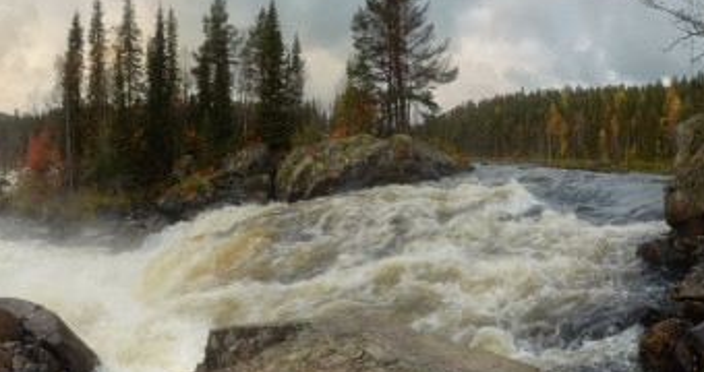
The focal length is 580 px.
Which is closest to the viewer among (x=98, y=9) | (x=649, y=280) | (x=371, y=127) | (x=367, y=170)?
(x=649, y=280)

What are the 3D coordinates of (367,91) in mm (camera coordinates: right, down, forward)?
(1093, -6028, 36953)

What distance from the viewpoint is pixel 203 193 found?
122 feet

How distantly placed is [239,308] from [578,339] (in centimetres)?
785

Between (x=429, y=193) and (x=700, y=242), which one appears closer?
(x=700, y=242)

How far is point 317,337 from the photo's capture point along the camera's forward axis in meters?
7.53

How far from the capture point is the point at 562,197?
23174mm

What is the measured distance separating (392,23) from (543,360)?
94.3ft

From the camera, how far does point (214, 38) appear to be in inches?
2198

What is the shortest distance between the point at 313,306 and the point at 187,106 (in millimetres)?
46461

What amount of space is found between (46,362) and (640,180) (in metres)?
27.7

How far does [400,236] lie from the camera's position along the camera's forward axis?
17399mm

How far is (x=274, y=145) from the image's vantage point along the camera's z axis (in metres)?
41.8

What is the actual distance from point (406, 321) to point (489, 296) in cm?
200

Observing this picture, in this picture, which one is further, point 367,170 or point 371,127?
point 371,127

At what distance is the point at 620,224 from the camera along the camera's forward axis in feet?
57.1

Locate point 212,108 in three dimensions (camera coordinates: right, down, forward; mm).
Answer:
(-11595, -6551, 49731)

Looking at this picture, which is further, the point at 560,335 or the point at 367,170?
the point at 367,170

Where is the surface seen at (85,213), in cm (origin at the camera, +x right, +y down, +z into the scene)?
(-1809, 191, 4118)

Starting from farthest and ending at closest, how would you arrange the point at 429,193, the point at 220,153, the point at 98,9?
the point at 98,9 → the point at 220,153 → the point at 429,193

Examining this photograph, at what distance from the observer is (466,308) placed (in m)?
12.0

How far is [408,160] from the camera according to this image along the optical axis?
28.9 m

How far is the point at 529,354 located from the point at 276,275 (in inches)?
321
